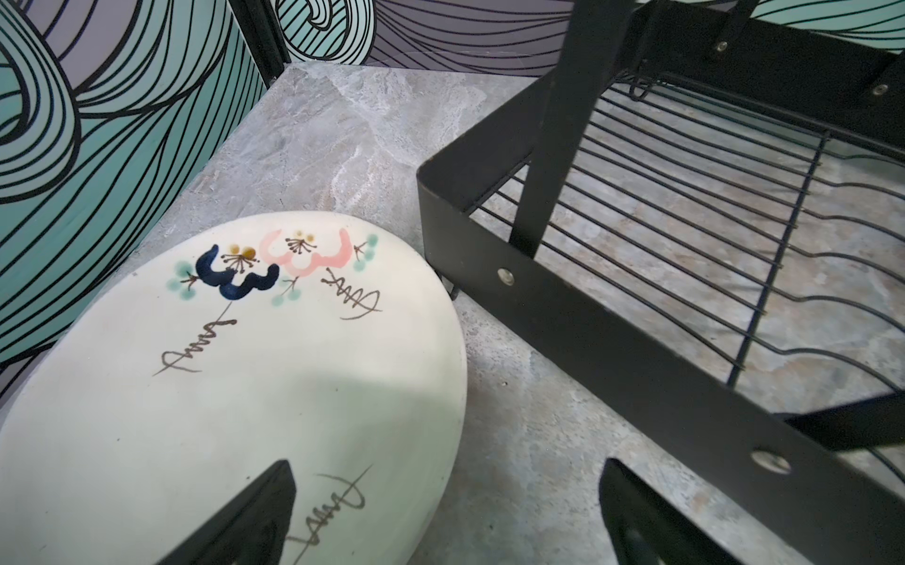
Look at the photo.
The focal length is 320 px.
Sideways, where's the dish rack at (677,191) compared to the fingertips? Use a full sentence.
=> The sideways correction needed to align the end effector with the dish rack at (677,191) is 6.5in to the right.
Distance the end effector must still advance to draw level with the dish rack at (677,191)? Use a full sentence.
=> In the gripper's forward direction, the gap from the tips to the dish rack at (677,191) measures 6.4in.
